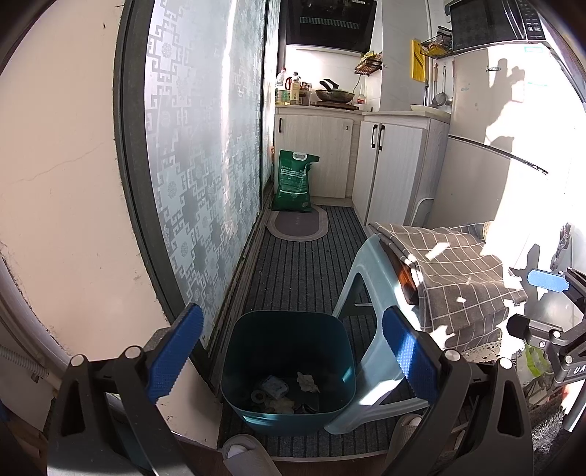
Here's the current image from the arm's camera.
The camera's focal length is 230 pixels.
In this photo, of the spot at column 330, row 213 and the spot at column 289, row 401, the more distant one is the spot at column 330, row 213.
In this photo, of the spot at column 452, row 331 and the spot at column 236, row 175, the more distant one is the spot at column 236, row 175.
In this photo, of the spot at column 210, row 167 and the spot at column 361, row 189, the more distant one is the spot at column 361, row 189.
